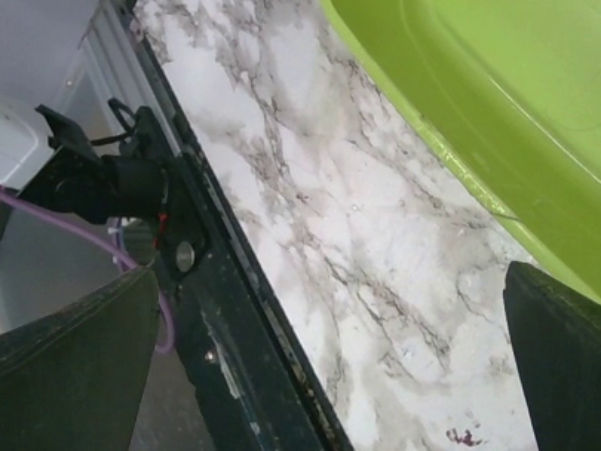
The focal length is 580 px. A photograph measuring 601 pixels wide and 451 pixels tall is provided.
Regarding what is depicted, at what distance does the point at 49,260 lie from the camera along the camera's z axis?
0.841 metres

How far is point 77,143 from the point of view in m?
0.542

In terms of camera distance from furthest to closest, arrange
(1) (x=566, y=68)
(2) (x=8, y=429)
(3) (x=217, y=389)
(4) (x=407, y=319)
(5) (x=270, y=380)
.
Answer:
(3) (x=217, y=389) → (5) (x=270, y=380) → (4) (x=407, y=319) → (1) (x=566, y=68) → (2) (x=8, y=429)

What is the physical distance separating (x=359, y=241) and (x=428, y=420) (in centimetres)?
13.4

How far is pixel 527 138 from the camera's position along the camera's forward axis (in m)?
0.321

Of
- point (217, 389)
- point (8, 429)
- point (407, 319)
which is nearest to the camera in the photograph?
point (8, 429)

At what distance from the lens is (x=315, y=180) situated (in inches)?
18.48

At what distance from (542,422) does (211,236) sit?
470mm

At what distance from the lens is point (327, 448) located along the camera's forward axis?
0.460 metres

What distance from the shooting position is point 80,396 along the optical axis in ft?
0.362

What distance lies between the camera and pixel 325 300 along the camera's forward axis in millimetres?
459

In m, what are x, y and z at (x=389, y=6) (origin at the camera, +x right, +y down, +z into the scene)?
(0.059, -0.145, 0.377)

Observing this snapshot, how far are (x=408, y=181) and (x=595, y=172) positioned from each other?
0.430ft

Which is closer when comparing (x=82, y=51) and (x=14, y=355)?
(x=14, y=355)

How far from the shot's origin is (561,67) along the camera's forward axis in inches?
12.50

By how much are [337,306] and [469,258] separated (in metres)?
0.122

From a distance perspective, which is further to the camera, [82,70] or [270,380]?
[82,70]

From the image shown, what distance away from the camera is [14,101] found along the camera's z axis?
49.0 centimetres

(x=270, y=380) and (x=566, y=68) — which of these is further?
(x=270, y=380)

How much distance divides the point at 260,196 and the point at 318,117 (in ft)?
0.309

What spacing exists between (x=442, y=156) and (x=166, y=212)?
386mm

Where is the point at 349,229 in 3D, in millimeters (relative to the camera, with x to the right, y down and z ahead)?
(38, 3, 442)

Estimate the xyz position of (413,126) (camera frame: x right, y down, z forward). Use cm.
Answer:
(5.9, -5.2, 30.1)
